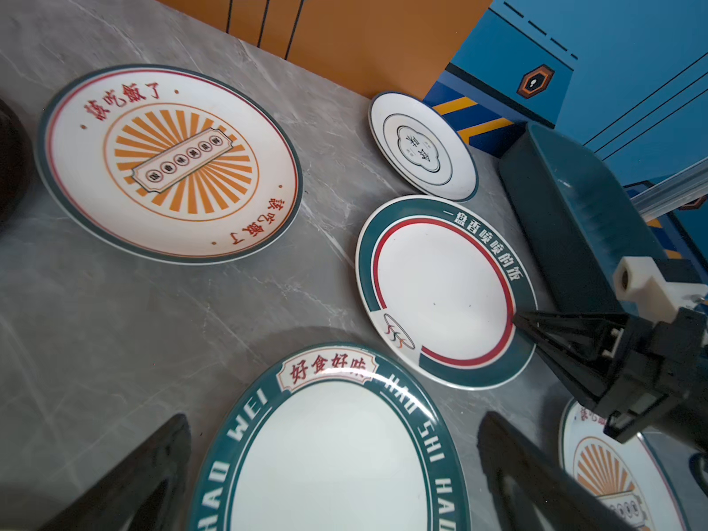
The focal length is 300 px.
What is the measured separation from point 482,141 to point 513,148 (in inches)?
2.50

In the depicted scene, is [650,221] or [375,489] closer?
[375,489]

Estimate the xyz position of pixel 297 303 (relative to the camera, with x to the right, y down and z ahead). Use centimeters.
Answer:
(-4.6, 2.8, 23.5)

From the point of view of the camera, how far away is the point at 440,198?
327 mm

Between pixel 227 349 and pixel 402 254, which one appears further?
pixel 402 254

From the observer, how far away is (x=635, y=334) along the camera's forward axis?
0.772 feet

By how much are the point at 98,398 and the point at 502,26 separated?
523 millimetres

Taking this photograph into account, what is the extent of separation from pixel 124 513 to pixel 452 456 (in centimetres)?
21.9

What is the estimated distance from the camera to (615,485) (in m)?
0.317

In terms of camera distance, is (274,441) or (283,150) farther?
(283,150)

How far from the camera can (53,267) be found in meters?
0.167

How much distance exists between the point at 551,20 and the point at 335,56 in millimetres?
270

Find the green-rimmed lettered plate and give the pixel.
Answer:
[327, 460]

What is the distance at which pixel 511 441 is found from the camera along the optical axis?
8.6 cm

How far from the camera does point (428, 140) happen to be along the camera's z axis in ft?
1.422

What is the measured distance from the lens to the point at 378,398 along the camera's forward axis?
0.739 feet

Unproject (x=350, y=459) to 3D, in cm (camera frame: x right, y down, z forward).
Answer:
(-0.3, 12.2, 20.2)

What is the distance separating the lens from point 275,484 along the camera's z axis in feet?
0.571
